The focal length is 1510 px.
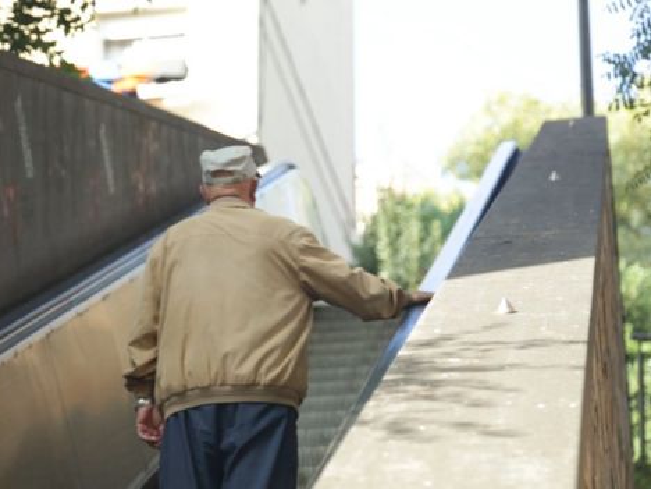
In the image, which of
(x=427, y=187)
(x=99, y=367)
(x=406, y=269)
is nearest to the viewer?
(x=99, y=367)

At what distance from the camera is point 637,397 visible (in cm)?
1619

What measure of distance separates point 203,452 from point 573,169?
3.87 metres

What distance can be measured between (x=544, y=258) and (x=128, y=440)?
9.43 ft

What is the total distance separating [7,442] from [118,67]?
13.4 metres

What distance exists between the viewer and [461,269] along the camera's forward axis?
5575 millimetres

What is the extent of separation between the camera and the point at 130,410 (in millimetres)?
7862

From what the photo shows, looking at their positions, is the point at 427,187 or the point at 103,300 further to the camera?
the point at 427,187

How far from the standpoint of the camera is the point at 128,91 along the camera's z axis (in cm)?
1606

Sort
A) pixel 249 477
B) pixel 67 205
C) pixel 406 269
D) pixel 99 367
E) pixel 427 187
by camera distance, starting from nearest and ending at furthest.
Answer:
pixel 249 477, pixel 99 367, pixel 67 205, pixel 406 269, pixel 427 187

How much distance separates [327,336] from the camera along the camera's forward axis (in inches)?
384

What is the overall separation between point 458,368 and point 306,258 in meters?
1.00

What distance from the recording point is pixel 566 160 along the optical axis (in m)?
8.53

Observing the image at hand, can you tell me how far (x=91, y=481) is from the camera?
7189 millimetres

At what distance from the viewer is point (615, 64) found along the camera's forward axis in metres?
8.41

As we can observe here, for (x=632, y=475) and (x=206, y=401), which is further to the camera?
(x=632, y=475)

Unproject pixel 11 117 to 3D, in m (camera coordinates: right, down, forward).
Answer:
(-1.69, -0.68, 8.14)

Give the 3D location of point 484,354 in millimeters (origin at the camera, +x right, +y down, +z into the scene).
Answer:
(455, 314, 4329)

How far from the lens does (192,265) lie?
4.98 metres

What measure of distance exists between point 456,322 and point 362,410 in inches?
31.3

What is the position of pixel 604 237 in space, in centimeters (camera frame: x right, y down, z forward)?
(138, -3, 750)

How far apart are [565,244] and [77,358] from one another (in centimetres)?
270

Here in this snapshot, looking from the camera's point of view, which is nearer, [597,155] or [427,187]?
[597,155]
